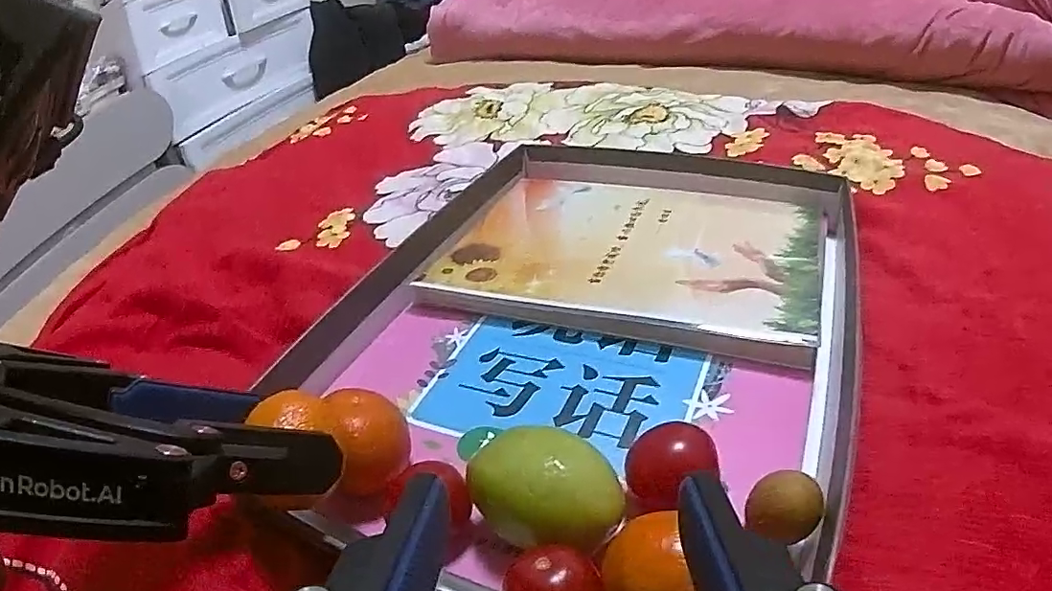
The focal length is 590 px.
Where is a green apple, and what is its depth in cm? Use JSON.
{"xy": [539, 483], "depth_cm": 16.9}
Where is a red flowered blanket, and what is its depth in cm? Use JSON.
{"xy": [1035, 297], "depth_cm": 24.1}
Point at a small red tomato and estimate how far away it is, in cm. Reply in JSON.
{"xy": [551, 586], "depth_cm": 15.0}
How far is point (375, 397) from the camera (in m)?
0.209
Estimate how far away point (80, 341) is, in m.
0.308
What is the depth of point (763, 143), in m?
0.411
